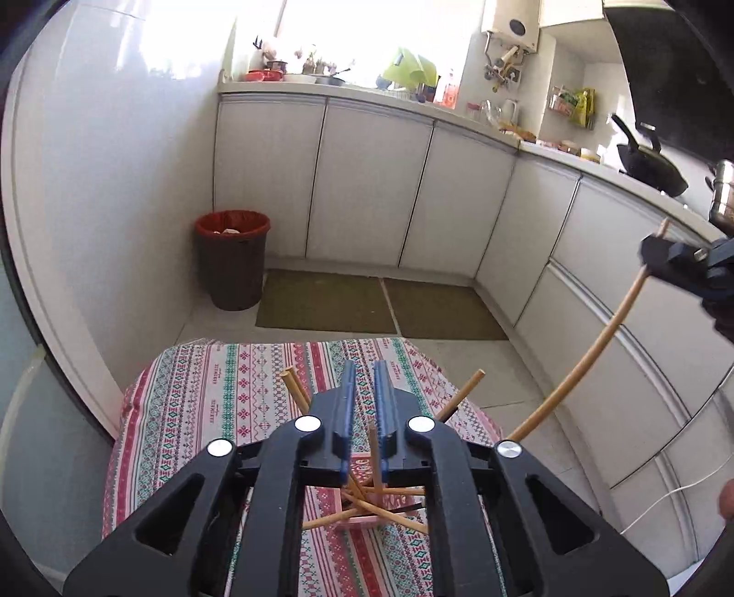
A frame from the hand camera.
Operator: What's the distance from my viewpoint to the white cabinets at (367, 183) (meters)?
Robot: 0.994 meters, roughly.
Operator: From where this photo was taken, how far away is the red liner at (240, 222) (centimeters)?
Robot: Estimated at 93.0 centimeters.
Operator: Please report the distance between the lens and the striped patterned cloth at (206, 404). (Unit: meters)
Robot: It's about 0.355 meters away.
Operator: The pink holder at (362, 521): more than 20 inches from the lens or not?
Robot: No.
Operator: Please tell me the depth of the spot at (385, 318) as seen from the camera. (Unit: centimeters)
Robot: Maybe 106.0 centimeters.
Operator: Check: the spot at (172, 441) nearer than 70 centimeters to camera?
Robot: Yes.
